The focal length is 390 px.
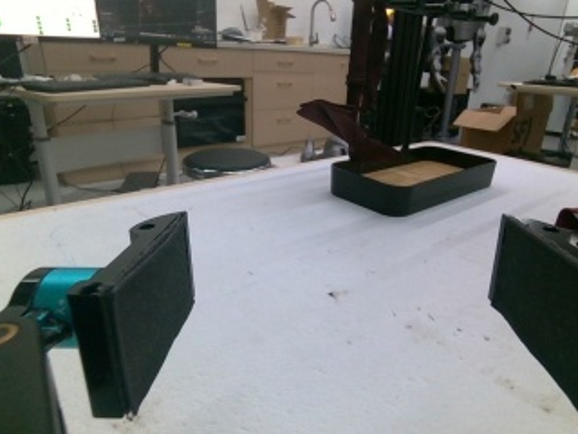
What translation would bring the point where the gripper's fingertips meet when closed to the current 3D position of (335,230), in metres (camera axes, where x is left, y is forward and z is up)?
(-0.026, 0.221, -0.004)

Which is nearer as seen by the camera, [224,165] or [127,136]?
[224,165]

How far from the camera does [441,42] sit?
3.398m

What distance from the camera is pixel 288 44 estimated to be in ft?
9.701

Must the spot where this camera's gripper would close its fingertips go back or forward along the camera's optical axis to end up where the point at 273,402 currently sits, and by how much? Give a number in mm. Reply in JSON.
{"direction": "forward", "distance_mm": 53}

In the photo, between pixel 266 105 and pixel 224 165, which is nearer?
pixel 224 165

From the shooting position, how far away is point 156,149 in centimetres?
199.7

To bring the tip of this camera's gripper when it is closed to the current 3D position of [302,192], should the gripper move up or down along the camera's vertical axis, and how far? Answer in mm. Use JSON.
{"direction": "up", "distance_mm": 34}

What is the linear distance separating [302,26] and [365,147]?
318.7 cm

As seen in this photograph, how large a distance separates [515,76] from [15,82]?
4.107 m

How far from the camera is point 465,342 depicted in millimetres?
204

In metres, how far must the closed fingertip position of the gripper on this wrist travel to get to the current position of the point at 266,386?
0.095

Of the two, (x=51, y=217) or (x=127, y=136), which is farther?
(x=127, y=136)

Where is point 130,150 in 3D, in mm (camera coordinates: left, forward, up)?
(751, 1892, 314)

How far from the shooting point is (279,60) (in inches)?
115.46

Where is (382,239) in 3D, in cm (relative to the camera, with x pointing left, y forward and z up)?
(-7.6, 31.9, -1.8)

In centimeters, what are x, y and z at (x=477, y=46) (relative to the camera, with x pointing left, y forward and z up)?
(-169.2, 343.1, 153.1)

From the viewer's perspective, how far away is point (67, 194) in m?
2.228

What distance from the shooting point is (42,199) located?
82.63 inches

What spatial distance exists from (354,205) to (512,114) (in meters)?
2.112

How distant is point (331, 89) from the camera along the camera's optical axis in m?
3.309

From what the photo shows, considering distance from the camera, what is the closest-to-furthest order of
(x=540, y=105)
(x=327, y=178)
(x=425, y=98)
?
(x=327, y=178) < (x=540, y=105) < (x=425, y=98)

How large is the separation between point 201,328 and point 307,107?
217mm

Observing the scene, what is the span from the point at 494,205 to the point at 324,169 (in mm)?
205

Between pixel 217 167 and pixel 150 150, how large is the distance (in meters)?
0.807

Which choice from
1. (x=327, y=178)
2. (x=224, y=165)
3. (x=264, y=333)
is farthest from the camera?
(x=224, y=165)

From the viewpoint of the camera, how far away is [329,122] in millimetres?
351
